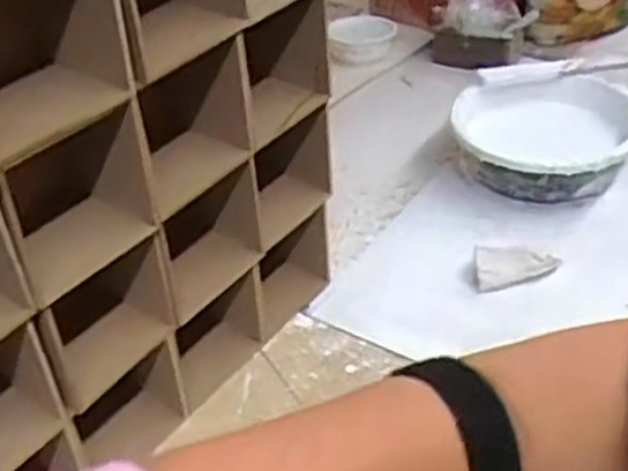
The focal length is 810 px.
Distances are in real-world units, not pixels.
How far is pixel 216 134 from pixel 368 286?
0.892ft

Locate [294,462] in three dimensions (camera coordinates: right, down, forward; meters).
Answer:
(-0.006, 0.070, 0.249)

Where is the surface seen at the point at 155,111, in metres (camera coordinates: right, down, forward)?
(-0.131, -0.102, 0.664)

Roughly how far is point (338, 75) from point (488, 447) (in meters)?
1.056

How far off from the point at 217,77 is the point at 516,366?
0.406 metres

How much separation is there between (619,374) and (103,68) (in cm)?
37.5

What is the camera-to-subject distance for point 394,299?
84.9 centimetres

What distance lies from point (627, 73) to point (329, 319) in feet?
1.717

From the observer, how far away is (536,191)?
93.4 centimetres

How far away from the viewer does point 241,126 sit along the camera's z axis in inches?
26.72

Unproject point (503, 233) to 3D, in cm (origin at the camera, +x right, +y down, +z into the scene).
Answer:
(20.6, -0.2, 88.3)

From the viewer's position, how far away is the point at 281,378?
2.530ft

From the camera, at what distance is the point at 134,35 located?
506 millimetres

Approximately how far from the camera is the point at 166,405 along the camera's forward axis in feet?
2.438

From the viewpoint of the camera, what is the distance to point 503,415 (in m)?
0.290

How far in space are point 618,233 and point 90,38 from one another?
0.629 m

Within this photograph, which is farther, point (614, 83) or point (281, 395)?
point (614, 83)

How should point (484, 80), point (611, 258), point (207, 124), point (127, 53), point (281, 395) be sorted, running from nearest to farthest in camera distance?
point (127, 53)
point (207, 124)
point (281, 395)
point (611, 258)
point (484, 80)

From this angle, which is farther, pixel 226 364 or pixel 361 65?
pixel 361 65

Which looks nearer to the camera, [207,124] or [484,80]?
[207,124]

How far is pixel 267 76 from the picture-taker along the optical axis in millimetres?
749

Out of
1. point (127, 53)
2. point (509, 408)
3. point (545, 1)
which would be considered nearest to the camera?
point (509, 408)

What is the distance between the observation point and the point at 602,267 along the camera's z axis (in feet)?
2.811
